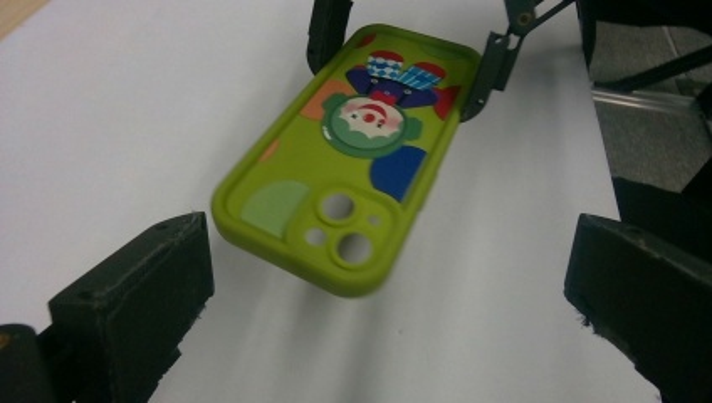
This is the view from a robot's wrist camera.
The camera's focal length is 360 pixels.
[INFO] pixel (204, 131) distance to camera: 260 mm.
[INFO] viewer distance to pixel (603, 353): 188 mm.
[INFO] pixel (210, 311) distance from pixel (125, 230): 77 mm.
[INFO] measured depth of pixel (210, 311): 191 mm.
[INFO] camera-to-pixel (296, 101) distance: 169 mm.
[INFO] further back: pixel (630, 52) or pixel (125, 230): Pixel (630, 52).
